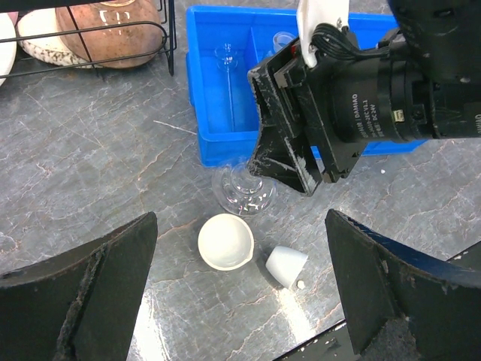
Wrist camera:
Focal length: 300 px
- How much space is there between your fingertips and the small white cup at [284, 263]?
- roughly 201 mm
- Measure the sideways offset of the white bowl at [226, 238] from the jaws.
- 19 mm to the left, approximately.
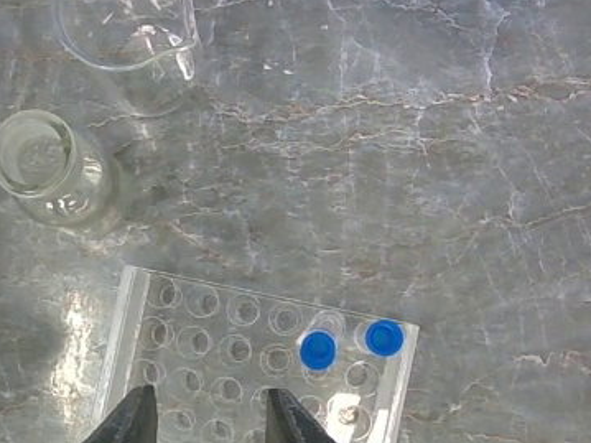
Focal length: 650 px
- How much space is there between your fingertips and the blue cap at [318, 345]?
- roughly 93 mm
